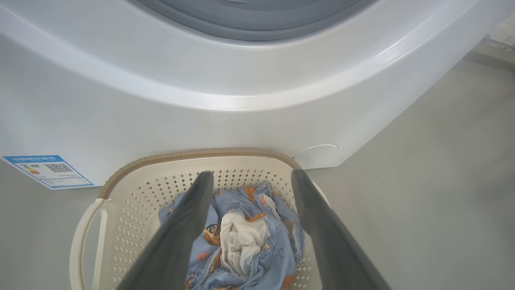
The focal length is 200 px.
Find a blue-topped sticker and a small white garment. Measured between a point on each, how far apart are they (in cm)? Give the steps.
Blue-topped sticker: pixel (45, 167), depth ≈ 25.9 cm
Small white garment: pixel (244, 234), depth ≈ 28.5 cm
Gap in the image plane ≈ 28.7 cm
Depth gap = 28.5 - 25.9 = 2.6 cm
Distance = √(gap in the image plane² + depth gap²) = √(28.7² + 2.6²) = 28.8 cm
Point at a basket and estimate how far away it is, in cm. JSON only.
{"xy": [143, 186], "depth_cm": 28.3}
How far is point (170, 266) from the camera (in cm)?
6.2
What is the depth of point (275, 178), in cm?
35.6
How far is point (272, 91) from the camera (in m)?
0.251
